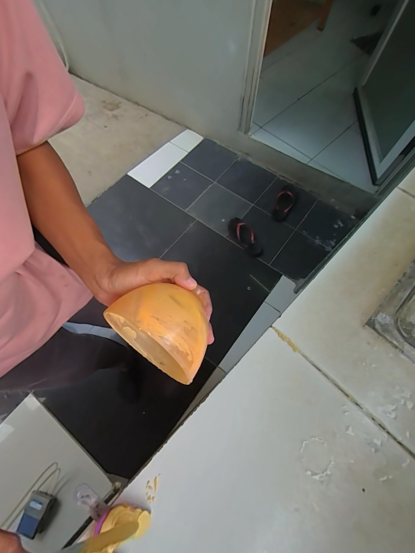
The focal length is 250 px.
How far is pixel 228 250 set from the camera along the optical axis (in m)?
1.391

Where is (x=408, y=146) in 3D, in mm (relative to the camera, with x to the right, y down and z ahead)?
(940, -607, 1152)

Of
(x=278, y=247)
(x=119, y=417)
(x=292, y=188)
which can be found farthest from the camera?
(x=292, y=188)

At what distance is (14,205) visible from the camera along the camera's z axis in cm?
25.2

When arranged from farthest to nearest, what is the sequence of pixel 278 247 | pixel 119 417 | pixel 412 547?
1. pixel 278 247
2. pixel 119 417
3. pixel 412 547

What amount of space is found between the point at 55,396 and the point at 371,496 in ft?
3.941

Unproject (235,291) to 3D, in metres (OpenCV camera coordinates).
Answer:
(0.150, 0.079, 1.305)

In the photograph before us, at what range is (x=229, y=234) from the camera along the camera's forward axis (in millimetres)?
1428

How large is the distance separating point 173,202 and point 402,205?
1254 millimetres

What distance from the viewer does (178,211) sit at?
150.2cm

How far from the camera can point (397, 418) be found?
13.47 inches

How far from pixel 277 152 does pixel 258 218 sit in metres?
0.450

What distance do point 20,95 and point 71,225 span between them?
0.128 metres

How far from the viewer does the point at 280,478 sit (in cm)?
31.8

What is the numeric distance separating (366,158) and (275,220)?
0.617m

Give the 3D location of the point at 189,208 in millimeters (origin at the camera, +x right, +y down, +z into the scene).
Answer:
(-106, -415, 1496)

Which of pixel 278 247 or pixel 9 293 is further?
pixel 278 247

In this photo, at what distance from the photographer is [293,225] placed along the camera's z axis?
1425 millimetres

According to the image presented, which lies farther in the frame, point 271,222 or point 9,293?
point 271,222

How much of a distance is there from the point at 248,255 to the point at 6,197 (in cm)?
121.1

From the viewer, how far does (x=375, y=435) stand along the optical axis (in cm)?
33.3

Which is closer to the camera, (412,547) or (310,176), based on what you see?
(412,547)

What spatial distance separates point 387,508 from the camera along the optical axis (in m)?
0.304
